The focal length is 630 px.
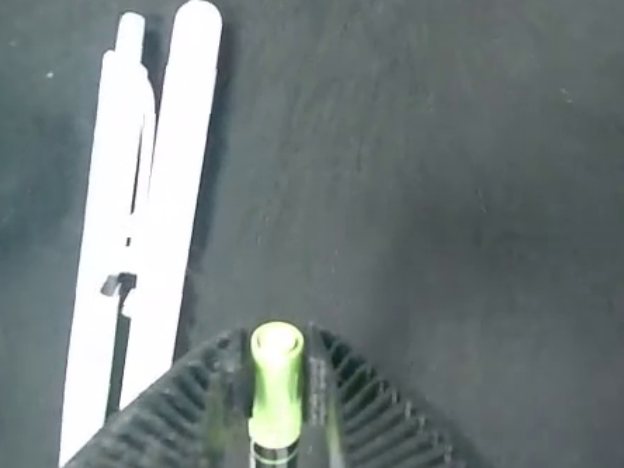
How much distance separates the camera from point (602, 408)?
0.188m

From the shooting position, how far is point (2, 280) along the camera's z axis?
0.596 ft

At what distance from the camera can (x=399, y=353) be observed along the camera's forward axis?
185mm

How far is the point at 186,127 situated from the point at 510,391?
0.397ft

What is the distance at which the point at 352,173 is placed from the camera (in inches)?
7.10

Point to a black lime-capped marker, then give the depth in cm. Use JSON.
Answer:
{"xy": [277, 390], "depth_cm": 12.3}

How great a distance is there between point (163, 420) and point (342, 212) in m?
0.095

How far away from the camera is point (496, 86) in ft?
0.588

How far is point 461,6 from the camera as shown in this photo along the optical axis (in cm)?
17.7

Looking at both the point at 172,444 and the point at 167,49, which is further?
the point at 167,49

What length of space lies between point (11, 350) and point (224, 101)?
93 millimetres

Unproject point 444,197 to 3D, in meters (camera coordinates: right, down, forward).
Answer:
(0.038, -0.011, 0.181)

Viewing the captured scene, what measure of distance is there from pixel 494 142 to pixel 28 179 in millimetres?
130

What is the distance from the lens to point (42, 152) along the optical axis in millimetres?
179

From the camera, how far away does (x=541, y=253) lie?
18.3 cm

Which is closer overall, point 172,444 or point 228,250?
point 172,444

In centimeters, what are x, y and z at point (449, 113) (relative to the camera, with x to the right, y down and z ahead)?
(3.9, -3.4, 17.9)
